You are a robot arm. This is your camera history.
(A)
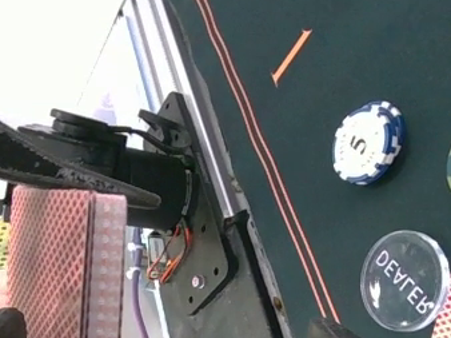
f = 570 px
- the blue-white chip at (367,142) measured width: 39 mm
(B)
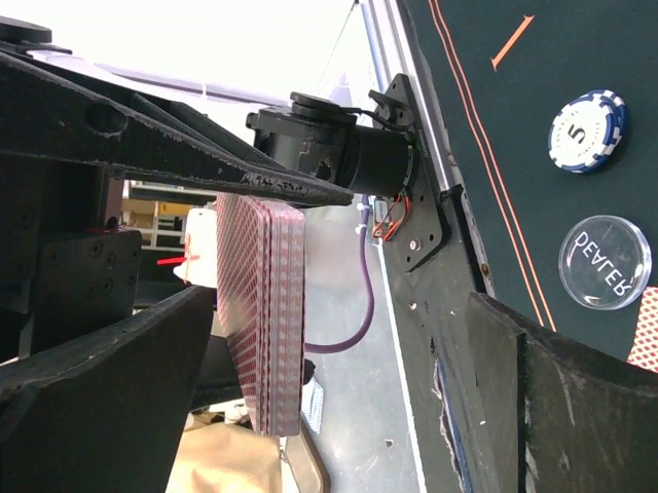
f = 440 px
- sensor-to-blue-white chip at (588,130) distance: 234 mm
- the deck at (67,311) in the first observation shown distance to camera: 151 mm
